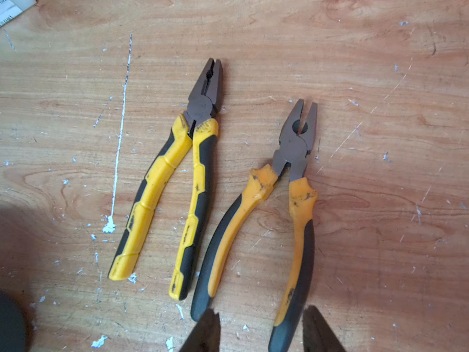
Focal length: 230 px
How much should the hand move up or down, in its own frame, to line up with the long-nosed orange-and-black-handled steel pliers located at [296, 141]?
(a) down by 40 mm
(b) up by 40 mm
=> (b) up by 40 mm
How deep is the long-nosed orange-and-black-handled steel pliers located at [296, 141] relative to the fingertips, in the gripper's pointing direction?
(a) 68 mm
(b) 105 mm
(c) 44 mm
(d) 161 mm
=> (b) 105 mm
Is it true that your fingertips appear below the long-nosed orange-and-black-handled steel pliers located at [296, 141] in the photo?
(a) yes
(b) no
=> (a) yes
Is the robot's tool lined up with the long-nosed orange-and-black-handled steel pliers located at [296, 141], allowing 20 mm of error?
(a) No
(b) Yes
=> (a) No
